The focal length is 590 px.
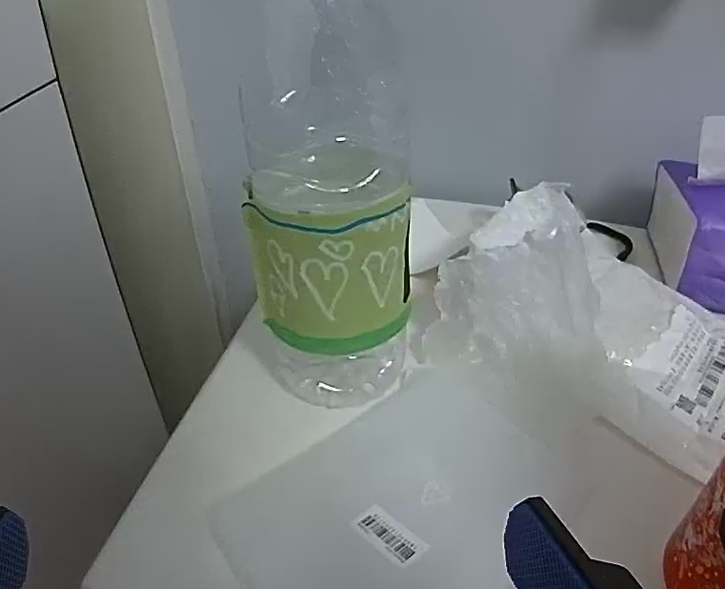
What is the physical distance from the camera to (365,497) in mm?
218

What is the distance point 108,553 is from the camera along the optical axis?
0.202 metres

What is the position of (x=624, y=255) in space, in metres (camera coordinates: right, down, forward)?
(0.169, -0.027, 0.355)

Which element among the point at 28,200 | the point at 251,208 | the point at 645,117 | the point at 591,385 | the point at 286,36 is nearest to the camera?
the point at 286,36

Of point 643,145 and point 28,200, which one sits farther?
point 643,145

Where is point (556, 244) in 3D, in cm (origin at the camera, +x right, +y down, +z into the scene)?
(8.8, -2.3, 25.6)

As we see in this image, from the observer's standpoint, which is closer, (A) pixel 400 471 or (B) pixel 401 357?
(A) pixel 400 471

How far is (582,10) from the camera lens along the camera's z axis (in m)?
0.338

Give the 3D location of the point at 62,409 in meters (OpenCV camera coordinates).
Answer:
(-0.209, 0.079, 0.370)

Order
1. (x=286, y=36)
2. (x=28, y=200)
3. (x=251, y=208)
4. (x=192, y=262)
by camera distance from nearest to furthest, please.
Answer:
(x=286, y=36), (x=251, y=208), (x=28, y=200), (x=192, y=262)

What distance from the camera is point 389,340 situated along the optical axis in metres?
0.250

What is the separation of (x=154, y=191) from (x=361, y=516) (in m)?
0.322

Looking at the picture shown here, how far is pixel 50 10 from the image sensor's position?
34.6 cm

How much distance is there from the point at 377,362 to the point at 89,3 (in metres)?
0.316

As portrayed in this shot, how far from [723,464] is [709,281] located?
0.173 metres

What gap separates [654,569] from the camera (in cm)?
19.1

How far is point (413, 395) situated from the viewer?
0.262 m

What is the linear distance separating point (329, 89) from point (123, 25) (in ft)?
0.846

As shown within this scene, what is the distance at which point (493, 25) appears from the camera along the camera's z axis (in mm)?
357

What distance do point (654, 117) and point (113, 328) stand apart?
1.420 ft

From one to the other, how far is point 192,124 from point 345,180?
279 mm

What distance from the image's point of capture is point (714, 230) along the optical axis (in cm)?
29.2

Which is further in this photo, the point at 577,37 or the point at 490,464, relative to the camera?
the point at 577,37
